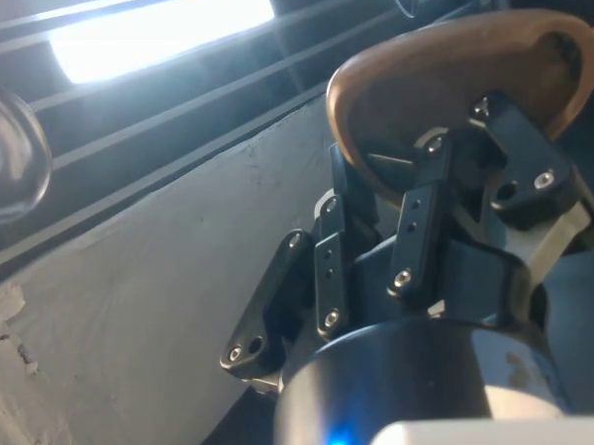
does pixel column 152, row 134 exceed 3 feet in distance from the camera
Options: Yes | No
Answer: Yes
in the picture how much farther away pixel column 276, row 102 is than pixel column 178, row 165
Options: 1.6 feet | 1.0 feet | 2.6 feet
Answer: 1.6 feet
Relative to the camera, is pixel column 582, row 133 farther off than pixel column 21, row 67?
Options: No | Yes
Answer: Yes
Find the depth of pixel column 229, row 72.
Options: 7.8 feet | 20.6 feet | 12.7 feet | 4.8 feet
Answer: 7.8 feet
